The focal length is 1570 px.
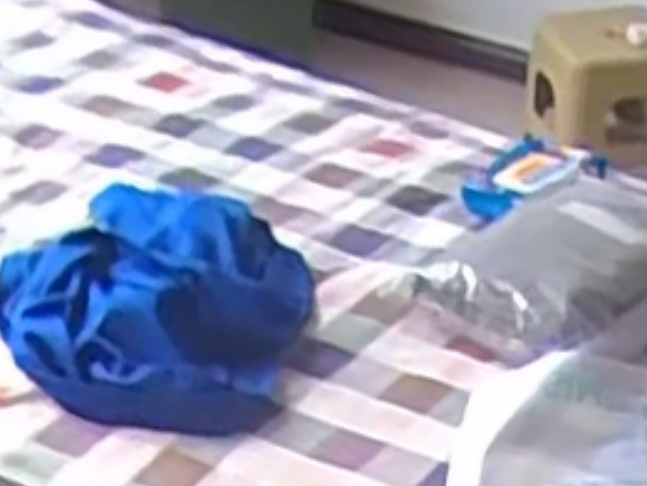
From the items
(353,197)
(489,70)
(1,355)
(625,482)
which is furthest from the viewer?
(489,70)

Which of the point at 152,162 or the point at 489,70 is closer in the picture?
the point at 152,162

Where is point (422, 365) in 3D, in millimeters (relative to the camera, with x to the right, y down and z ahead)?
(85, 105, 1345)

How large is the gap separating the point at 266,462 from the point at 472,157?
1.522 feet

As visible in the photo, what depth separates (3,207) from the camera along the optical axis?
5.057 feet

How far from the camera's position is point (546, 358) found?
1.305 meters

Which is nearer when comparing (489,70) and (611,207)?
(611,207)

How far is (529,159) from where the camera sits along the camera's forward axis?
155.2 cm

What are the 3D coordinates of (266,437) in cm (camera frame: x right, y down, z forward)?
(-4.5, 15.6, 127.7)

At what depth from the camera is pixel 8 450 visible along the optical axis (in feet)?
4.146

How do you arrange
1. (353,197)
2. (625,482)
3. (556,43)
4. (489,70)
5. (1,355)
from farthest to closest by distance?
(489,70) → (556,43) → (353,197) → (1,355) → (625,482)

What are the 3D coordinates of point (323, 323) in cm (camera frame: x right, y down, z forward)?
(0.1, 7.1, 139.5)

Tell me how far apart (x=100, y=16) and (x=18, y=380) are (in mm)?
598

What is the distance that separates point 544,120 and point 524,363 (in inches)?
49.59

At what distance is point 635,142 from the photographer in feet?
8.699

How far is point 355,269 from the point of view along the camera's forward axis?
4.781 feet

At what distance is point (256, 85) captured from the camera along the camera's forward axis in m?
1.705

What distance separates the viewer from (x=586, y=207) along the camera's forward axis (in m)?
1.432

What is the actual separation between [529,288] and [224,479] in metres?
0.308

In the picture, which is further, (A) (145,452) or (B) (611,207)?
(B) (611,207)

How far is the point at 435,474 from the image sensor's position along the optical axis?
48.36 inches

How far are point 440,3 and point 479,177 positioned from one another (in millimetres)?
1038

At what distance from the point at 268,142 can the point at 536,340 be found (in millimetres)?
418
